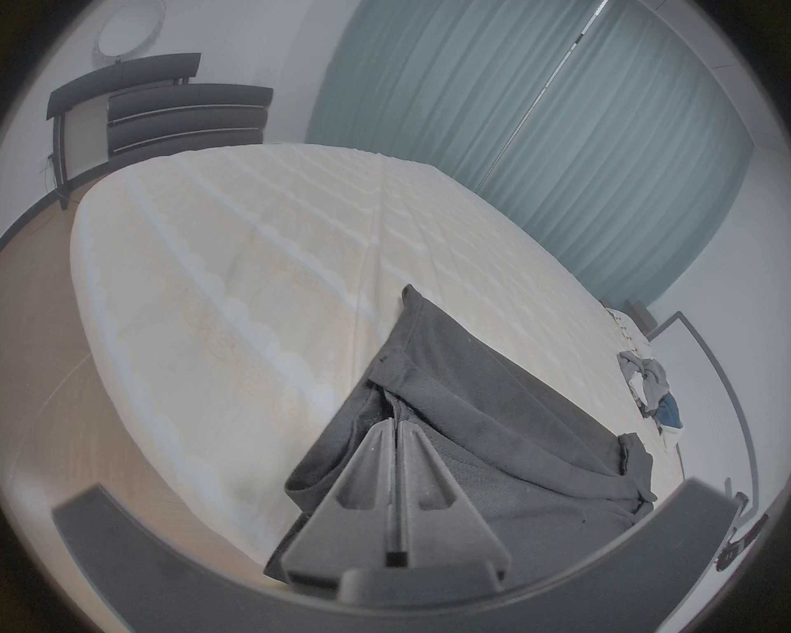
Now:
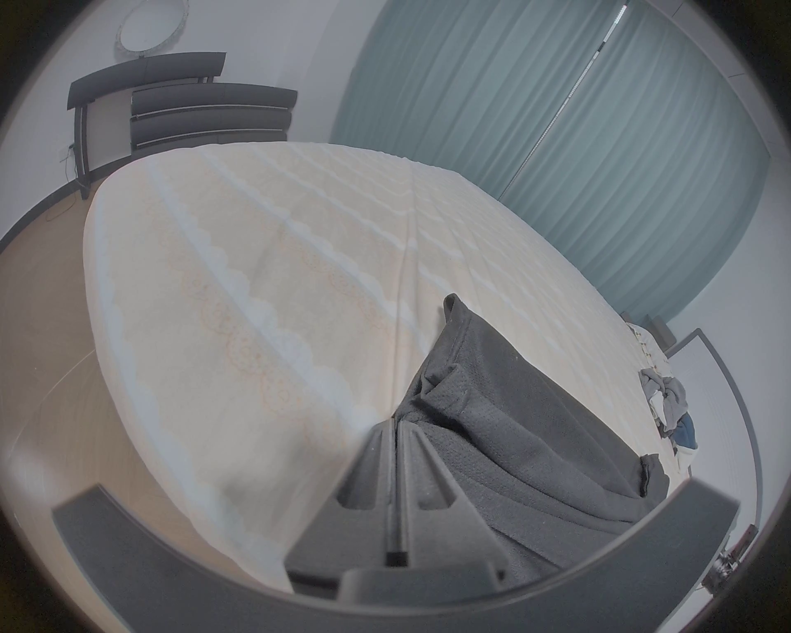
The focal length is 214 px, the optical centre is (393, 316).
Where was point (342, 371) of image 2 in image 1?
[305, 355]
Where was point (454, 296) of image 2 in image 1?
[409, 286]
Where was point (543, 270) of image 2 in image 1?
[515, 258]
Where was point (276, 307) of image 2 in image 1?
[248, 304]
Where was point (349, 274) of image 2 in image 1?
[313, 271]
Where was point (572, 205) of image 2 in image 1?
[548, 194]
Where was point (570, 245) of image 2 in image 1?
[547, 233]
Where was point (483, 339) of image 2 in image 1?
[436, 324]
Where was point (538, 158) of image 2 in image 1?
[514, 149]
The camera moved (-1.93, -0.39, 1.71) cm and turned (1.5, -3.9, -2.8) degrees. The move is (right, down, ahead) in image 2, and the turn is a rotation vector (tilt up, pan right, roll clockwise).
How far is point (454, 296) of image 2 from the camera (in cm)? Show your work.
Same point in image 1: (409, 286)
Lens distortion: small
Corrected for the turn = (409, 286) rotated by (-1.5, 3.9, 2.8) degrees = (425, 293)
Disparity in x = 425 − 454 = -29 px
Pixels from centre = 425 − 393 = 32 px
Depth = (focal length × move right − pixels from centre × move ahead) / disparity = (214 × (-1.93) − 32 × 1.71) / (-29) = (-413.02 − 54.72) / (-29) = -467.74 / (-29) = 16.1 cm
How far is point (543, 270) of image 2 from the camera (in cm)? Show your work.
Same point in image 1: (515, 258)
Lens distortion: too large to triangulate
Estimated depth ≈ 45.9 cm
